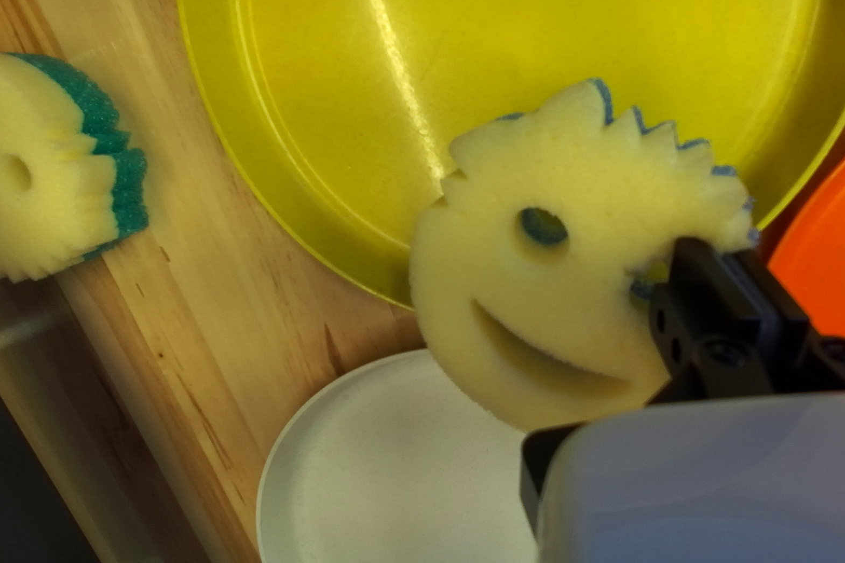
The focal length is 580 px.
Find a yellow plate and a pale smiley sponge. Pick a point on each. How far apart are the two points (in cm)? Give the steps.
Yellow plate: at (354, 70), depth ≈ 23.9 cm
Pale smiley sponge: at (577, 191), depth ≈ 15.1 cm
Gap across the image ≈ 10.0 cm
Depth gap = 23.9 - 15.1 = 8.8 cm
Total distance = √(gap across the image² + depth gap²) = √(10.0² + 8.8²) = 13.3 cm
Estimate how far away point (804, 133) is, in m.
0.205
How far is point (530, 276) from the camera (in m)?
0.165
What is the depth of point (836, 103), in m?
0.196
